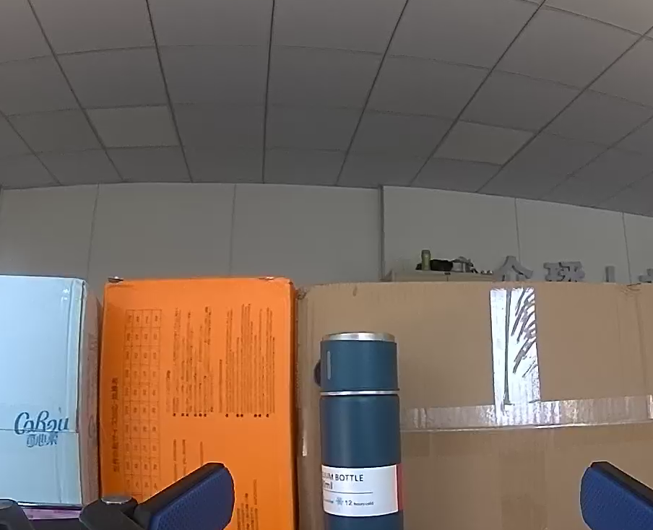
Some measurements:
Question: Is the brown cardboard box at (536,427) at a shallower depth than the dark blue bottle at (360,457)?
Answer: Nope.

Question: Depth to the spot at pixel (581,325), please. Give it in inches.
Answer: 18.7in.

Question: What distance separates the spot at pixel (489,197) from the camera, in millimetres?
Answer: 4400mm.

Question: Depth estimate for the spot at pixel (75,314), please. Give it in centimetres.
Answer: 45.2cm.

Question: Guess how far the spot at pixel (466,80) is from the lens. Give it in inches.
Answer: 112.6in.

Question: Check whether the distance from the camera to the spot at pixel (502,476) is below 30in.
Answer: Yep.

